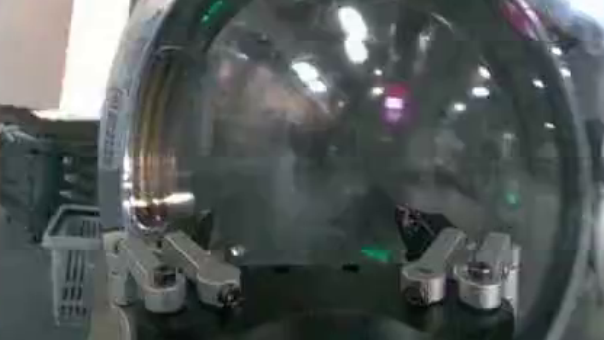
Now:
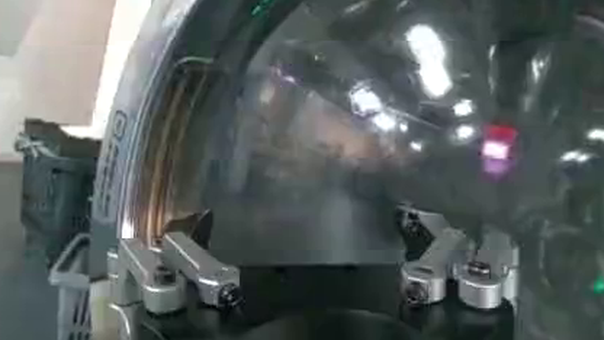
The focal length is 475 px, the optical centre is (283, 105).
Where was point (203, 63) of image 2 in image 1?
[177, 50]
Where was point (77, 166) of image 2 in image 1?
[52, 146]
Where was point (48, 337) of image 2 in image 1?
[43, 297]
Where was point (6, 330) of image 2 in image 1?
[2, 295]
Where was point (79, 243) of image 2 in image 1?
[64, 212]
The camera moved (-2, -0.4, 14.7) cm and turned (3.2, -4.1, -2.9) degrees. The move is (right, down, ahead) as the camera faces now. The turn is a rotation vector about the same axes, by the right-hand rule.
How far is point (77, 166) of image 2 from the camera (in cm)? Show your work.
Match in image 1: (52, 146)
Lens distortion: small
With the camera's turn undone = (52, 146) rotated by (-3.2, 4.1, 2.9) degrees = (89, 161)
Disparity in x = 89 − 77 = 12 px
Pixels from centre = 89 − 283 = -194 px
Depth = (focal length × move right − pixels from centre × move ahead) ÷ disparity = (475 × (-2) − (-194) × 14.7) ÷ 12 = (-950 − (-2851.8)) ÷ 12 = 1901.8 ÷ 12 = 158.5 cm
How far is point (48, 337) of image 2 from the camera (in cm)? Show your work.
Match in image 1: (43, 297)
Lens distortion: small
With the camera's turn undone = (43, 297) rotated by (-3.2, 4.1, 2.9) degrees = (69, 310)
Disparity in y = 310 − 337 = -27 px
Pixels from centre = 310 − 105 = 205 px
Depth = (focal length × move down − pixels from centre × move ahead) ÷ disparity = (475 × (-0.4) − 205 × 14.7) ÷ (-27) = (-190 − 3013.5) ÷ (-27) = -3203.5 ÷ (-27) = 118.6 cm
